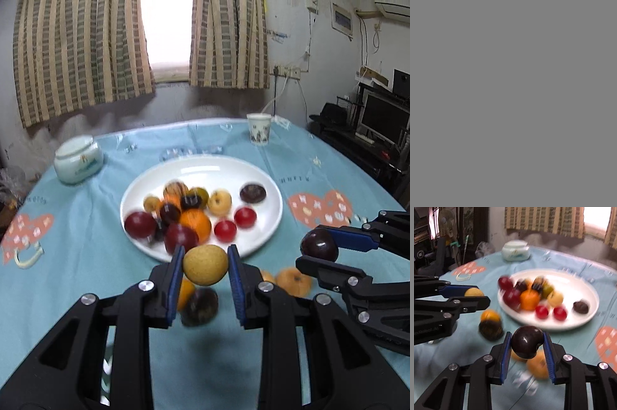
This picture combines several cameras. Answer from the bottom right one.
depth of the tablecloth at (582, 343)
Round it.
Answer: 20 cm.
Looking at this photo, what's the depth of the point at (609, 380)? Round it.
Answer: 4 cm.
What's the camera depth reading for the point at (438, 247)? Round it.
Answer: 160 cm.
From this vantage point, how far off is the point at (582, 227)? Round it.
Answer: 73 cm.
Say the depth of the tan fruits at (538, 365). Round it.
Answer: 16 cm.
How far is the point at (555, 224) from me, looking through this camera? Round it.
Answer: 77 cm.
